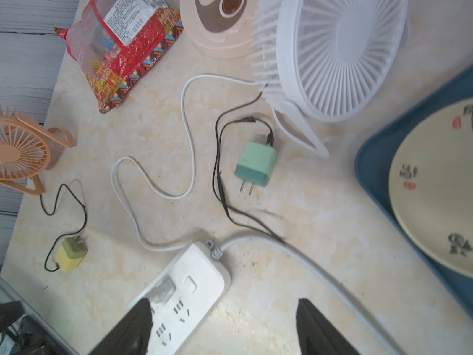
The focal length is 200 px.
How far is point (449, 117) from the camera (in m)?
0.187
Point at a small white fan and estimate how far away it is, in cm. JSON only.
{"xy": [337, 55], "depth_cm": 17.1}
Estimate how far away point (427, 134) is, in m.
0.193
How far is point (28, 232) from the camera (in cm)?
46.8
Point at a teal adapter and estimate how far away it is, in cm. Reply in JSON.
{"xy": [255, 164], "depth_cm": 24.7}
